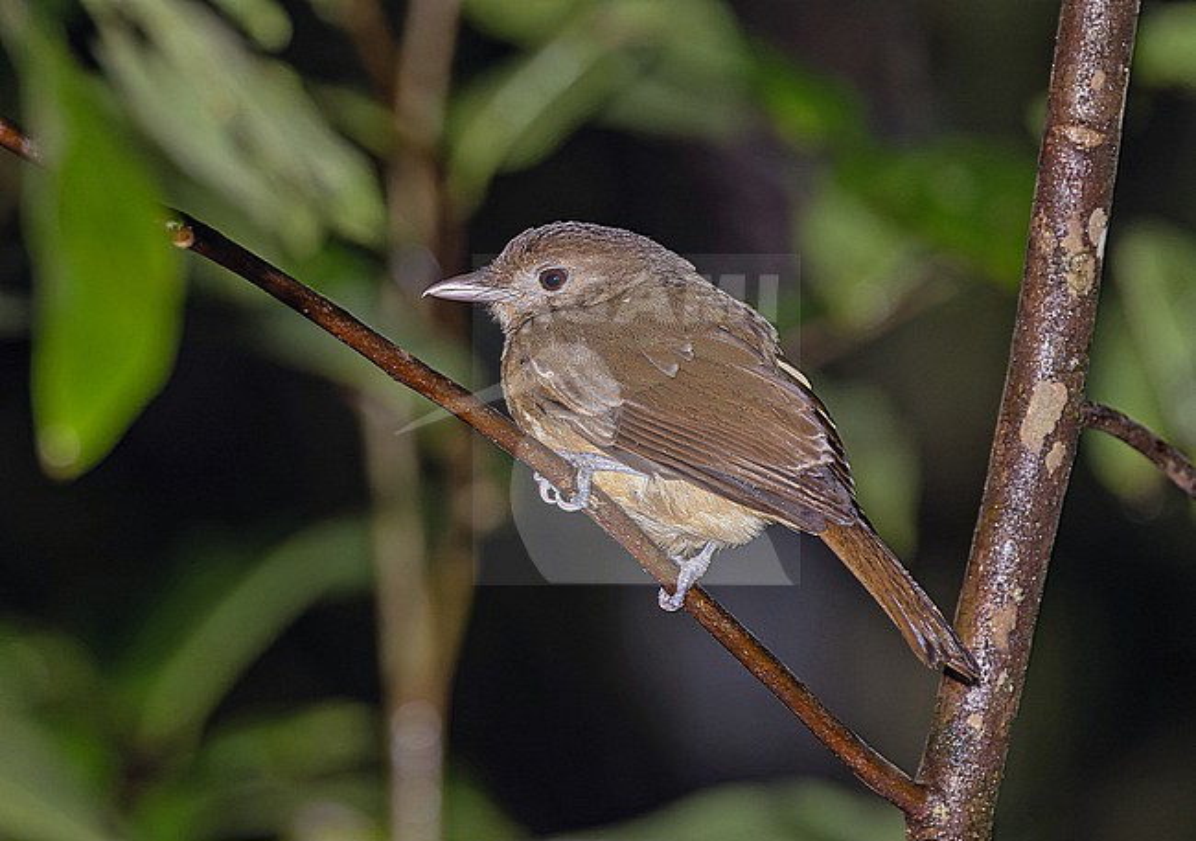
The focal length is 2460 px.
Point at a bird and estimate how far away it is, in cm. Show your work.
Position in the image: (683, 414)
Edges: (501, 254), (976, 668)
Apparent size = √((976 - 501)² + (668 - 254)²) = 630 px
Real size ≈ 13.5 cm
Distance from the camera = focal length × real size / apparent size = 2460 × 13.5 / 630 = 52.7 cm
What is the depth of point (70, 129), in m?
0.509
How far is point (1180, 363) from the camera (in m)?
0.755
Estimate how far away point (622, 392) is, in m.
0.523
